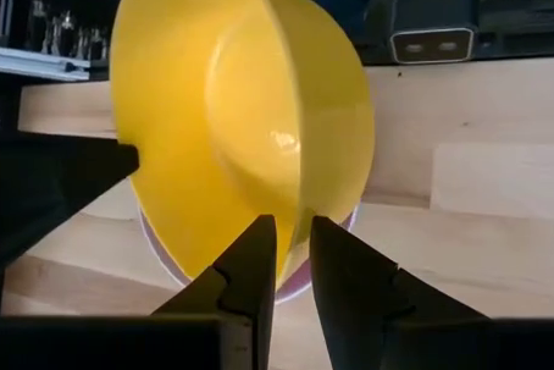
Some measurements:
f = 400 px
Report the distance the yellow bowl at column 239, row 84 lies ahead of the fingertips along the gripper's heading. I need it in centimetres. Around 7.4 cm forward.
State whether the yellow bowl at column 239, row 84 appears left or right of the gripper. From what I can see, left.
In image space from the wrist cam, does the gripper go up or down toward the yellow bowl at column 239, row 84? Move the hand up.
